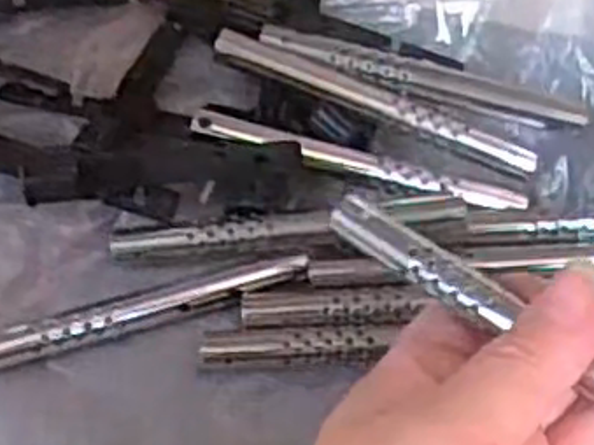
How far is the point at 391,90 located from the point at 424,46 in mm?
34

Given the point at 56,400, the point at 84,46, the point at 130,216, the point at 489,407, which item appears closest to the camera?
the point at 489,407

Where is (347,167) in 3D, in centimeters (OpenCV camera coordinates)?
(1.6, -1.7, 33.8)

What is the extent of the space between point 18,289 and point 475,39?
172mm

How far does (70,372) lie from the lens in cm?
31.9

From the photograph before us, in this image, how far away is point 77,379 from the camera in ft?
1.043

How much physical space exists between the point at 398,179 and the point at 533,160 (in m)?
0.045

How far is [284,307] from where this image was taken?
1.058ft

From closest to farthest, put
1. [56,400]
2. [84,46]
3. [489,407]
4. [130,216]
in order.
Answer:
[489,407]
[56,400]
[130,216]
[84,46]

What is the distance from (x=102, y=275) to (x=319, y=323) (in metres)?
0.071

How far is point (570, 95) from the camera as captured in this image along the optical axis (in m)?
0.349

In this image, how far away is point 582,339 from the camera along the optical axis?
22.7 centimetres

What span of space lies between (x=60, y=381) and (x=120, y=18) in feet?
0.460

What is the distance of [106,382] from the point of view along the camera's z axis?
31.8 centimetres

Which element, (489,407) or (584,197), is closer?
(489,407)

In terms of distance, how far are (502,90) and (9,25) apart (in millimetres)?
173

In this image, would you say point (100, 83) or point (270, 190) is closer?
point (270, 190)

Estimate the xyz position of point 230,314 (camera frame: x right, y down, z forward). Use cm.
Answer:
(-2.0, 2.8, 32.7)

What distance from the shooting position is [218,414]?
313 mm

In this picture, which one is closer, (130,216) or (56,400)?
(56,400)

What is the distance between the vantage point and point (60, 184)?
12.89 inches

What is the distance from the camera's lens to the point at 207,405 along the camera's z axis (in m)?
0.314

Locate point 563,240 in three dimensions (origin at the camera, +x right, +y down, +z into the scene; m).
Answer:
(0.083, 0.006, 0.328)
